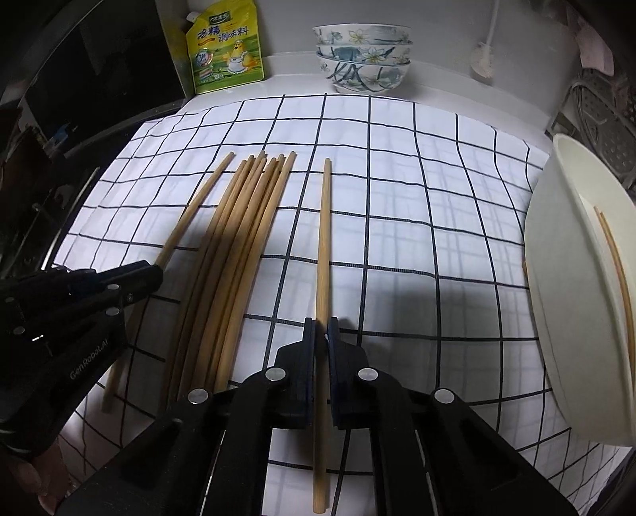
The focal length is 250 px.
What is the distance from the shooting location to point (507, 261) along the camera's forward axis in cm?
14.4

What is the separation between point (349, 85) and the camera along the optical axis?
0.740ft

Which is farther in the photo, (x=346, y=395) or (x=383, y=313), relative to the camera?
(x=383, y=313)

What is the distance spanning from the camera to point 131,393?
0.360ft

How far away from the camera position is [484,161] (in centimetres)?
19.2

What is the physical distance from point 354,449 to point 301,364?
6.3 cm

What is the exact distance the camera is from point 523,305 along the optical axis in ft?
0.42

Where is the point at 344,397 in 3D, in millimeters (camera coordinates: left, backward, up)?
(-8, -73, -42)

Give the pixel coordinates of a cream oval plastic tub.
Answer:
(557, 278)

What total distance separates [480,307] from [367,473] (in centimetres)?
11.9

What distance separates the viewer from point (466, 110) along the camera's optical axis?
25.8 centimetres

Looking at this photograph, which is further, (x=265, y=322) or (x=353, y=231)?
(x=353, y=231)

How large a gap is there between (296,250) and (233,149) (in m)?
0.13

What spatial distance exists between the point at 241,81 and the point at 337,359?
41.9 centimetres

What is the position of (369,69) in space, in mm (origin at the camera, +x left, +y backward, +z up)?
(-54, -194, 218)

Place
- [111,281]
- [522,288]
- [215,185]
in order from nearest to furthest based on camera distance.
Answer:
1. [111,281]
2. [522,288]
3. [215,185]

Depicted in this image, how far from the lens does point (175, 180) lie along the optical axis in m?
0.19

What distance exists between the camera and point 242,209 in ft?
0.54
